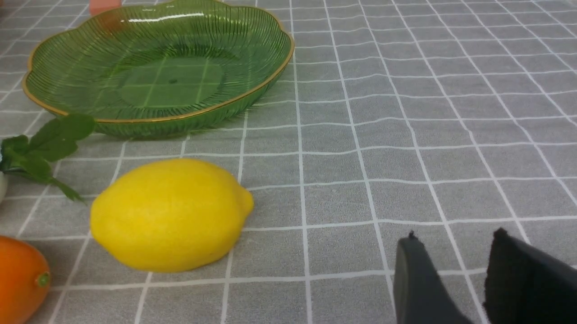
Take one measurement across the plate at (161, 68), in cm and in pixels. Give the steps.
Actual size: about 22.9 cm
Opposite edges: (23, 88), (292, 52)
Size in pixels = sqrt((292 - 23)^2 + (88 - 52)^2) = 271 px
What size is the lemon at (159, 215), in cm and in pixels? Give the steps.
Actual size: about 8.6 cm
Opposite edges: (90, 215), (248, 215)
Size in pixels = 248 - 90 = 158 px
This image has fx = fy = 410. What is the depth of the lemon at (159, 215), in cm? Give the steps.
Depth = focal length * actual size / size in pixels = 410 * 8.6 / 158 = 22.3 cm
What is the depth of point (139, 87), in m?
0.410
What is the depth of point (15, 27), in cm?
52.3
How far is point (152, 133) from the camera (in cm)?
32.8
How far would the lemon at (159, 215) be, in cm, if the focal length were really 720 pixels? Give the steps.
Depth = focal length * actual size / size in pixels = 720 * 8.6 / 158 = 39.2 cm
